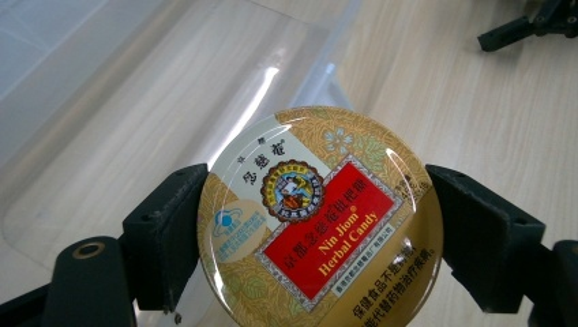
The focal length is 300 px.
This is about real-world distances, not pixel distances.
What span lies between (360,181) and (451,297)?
19.5 cm

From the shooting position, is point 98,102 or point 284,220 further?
point 98,102

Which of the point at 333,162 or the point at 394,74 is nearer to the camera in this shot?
the point at 333,162

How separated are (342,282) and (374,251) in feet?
0.04

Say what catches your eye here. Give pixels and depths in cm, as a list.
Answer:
- table (477, 102): 28.6 cm
- round tin (321, 218): 7.9 cm

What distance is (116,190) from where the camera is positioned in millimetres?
237

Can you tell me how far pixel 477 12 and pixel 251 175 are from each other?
1.244 feet

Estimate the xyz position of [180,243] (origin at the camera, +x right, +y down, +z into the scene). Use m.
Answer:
(-0.027, 0.020, 0.075)

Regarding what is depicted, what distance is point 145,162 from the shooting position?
24.7 centimetres

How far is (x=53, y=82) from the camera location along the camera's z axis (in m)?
0.27

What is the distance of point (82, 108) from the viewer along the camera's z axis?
0.864 ft

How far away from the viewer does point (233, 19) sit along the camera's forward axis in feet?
1.02

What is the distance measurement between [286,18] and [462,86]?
19.3 cm

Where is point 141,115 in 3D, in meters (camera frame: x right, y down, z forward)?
(-0.133, -0.044, 0.264)

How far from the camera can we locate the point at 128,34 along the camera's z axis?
0.972ft

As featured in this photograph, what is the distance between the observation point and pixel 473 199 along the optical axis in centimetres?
7.5

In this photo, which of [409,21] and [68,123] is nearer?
[68,123]

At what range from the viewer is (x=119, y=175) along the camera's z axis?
242 mm
